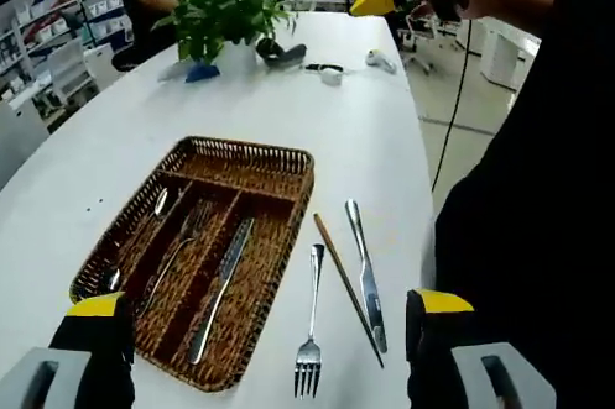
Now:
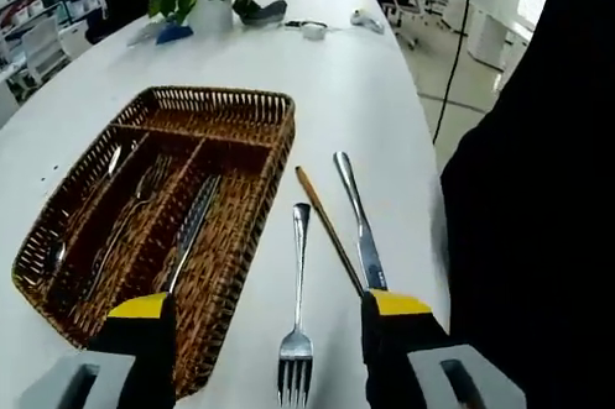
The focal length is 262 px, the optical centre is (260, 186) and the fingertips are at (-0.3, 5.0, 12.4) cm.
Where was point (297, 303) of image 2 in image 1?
[312, 321]
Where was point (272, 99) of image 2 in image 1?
[295, 154]
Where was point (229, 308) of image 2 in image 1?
[260, 323]
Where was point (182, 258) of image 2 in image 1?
[223, 286]
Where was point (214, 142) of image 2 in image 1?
[249, 194]
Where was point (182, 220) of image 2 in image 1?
[222, 255]
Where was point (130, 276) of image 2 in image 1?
[184, 299]
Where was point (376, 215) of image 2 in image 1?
[377, 253]
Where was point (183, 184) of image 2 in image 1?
[225, 228]
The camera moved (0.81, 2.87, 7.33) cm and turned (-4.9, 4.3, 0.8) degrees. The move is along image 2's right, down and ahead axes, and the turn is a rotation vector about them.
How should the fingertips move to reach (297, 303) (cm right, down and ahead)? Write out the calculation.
In image 1: (312, 321)
Lens distortion: too large to triangulate
Depth ≈ 20.8 cm
Right of the camera ≈ 3.2 cm
Down from the camera ≈ 10.1 cm
From the fingertips = (right, down, depth) − fingertips = (3.2, 10.1, 20.8) − (-0.3, 5.0, 12.4) = (3.5, 5.1, 8.4) cm
If I closed now, would that point be between the fingertips? no
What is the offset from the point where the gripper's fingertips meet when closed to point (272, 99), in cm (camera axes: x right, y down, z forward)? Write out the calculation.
In image 1: (295, 154)
Lens distortion: too large to triangulate
Depth ≈ 32.9 cm
Right of the camera ≈ 1.6 cm
Down from the camera ≈ -11.3 cm
From the fingertips = (right, down, depth) − fingertips = (1.6, -11.3, 32.9) − (-0.3, 5.0, 12.4) = (1.9, -16.3, 20.5) cm
If I closed now, would that point be between the fingertips? no
